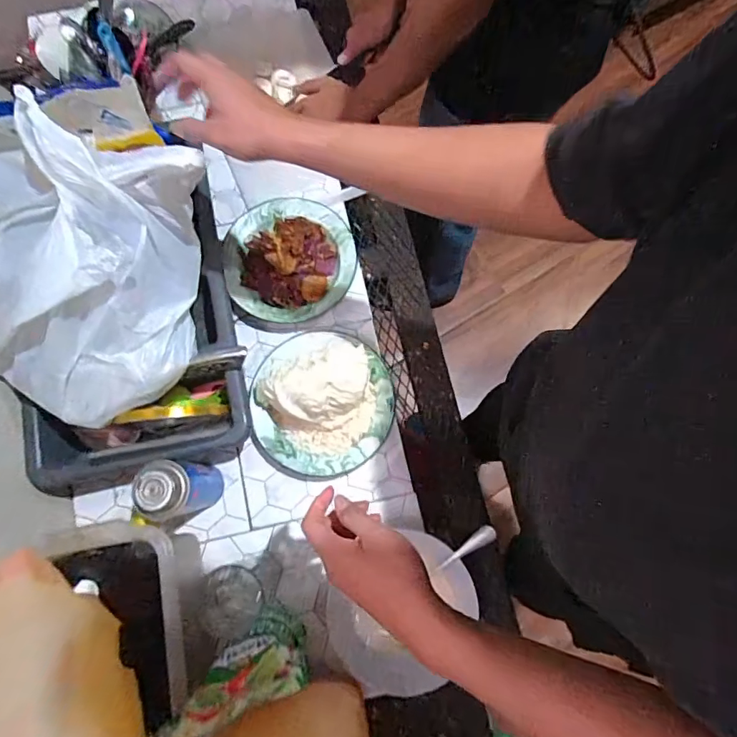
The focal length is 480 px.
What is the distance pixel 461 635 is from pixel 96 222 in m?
0.535

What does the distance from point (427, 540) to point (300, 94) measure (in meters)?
0.737

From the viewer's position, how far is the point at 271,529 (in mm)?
708

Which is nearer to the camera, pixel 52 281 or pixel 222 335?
pixel 52 281

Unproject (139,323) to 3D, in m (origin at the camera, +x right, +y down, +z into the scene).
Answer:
(-0.278, -0.055, 0.577)

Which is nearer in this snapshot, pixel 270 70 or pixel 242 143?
pixel 242 143

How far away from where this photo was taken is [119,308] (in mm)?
552

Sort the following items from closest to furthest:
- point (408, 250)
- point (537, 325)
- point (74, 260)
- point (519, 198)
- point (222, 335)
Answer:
point (519, 198)
point (74, 260)
point (222, 335)
point (408, 250)
point (537, 325)

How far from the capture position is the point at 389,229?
2.657 feet

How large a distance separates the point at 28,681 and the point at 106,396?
0.958 feet

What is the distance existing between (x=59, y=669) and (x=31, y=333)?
36.3 cm

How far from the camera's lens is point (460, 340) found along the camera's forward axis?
60.41 inches

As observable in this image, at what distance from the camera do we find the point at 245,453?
730mm

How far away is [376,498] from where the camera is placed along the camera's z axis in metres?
0.713

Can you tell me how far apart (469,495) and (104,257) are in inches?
22.58

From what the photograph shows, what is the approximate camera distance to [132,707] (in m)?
0.481

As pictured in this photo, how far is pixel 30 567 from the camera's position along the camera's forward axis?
52.3 cm

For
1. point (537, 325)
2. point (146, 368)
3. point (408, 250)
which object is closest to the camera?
point (146, 368)

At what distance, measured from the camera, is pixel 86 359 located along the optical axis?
0.562m

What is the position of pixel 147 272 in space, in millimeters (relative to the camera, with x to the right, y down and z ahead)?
(-263, -114, 563)

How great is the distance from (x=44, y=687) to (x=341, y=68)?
0.941 meters

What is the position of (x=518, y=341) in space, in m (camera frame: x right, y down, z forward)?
(0.478, -0.087, 1.525)

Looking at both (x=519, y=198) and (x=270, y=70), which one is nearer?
(x=519, y=198)
